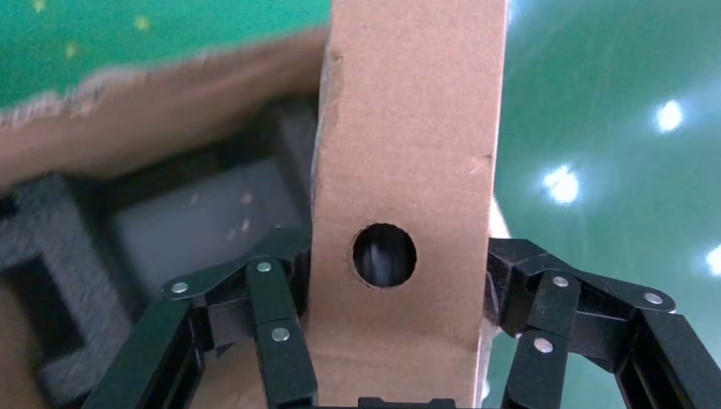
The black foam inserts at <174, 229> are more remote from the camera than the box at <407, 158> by 396 millimeters.
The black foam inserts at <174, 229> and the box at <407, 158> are 463 millimeters apart.
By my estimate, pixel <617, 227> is 703 millimeters from the camera.
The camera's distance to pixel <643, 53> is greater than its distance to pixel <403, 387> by 593 millimeters.
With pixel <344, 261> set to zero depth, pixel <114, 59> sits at 348 millimeters.
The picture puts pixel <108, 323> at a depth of 418 millimeters.
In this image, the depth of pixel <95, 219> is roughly 454 millimeters.
